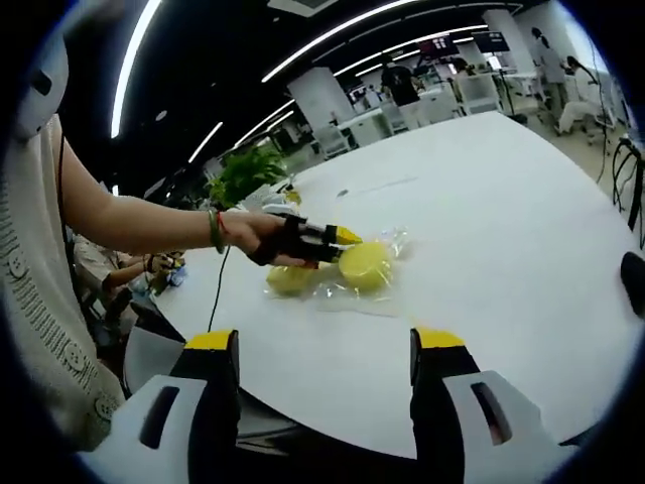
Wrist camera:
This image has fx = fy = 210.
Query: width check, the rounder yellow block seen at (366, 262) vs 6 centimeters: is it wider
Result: yes
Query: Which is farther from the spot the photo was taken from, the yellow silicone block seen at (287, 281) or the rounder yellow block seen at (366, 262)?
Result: yellow silicone block
